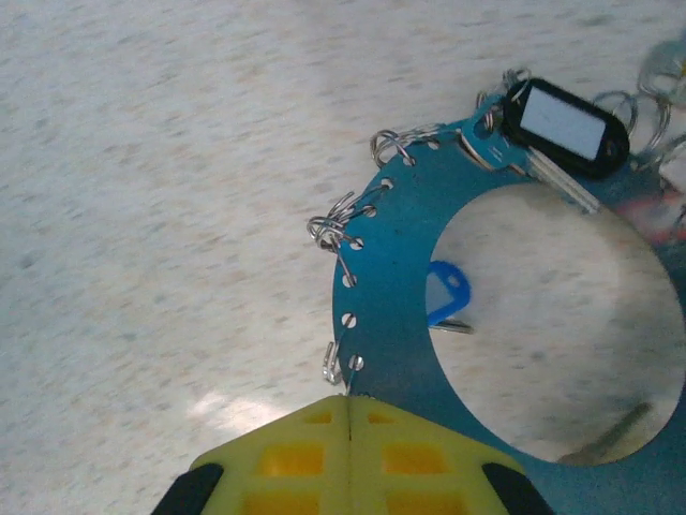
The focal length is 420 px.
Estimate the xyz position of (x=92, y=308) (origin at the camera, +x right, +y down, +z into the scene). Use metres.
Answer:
(-0.129, 0.024, 0.213)

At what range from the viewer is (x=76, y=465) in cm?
22.3

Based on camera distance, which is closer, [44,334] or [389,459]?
[389,459]

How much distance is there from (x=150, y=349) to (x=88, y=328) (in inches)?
1.49

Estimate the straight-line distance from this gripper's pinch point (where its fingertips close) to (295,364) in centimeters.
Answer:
10.1

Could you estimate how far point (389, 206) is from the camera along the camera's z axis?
12.2 cm

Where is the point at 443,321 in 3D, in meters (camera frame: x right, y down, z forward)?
(0.041, 0.024, 0.173)

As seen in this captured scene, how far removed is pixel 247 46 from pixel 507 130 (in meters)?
0.121

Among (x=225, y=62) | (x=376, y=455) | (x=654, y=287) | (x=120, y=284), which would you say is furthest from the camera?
(x=120, y=284)

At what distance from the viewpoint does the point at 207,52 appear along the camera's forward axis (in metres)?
0.189

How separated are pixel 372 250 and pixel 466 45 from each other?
103 millimetres

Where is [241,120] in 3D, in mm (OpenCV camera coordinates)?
(-46, -63, 188)

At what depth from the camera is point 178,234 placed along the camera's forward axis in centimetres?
19.9

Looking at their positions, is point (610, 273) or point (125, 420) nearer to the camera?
point (610, 273)

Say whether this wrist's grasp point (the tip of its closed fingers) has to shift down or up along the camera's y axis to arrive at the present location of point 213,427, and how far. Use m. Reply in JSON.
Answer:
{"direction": "down", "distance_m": 0.045}

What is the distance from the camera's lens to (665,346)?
0.156m

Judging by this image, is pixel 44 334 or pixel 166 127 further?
pixel 44 334

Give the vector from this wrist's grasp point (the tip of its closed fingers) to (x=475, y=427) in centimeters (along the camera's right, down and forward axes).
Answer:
(3.3, 0.9, 1.7)

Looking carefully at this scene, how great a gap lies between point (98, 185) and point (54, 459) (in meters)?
0.151

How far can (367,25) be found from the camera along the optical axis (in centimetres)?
17.2

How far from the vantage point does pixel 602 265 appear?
15.9 centimetres

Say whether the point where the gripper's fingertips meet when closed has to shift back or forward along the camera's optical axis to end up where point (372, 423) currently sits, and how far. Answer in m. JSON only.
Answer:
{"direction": "back", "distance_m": 0.017}

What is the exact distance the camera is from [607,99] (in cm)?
15.5

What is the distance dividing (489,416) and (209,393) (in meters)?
0.128

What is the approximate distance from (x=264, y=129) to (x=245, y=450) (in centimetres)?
14.9

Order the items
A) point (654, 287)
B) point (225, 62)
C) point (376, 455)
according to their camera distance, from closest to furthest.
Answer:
point (376, 455) → point (654, 287) → point (225, 62)

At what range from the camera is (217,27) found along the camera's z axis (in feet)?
0.614
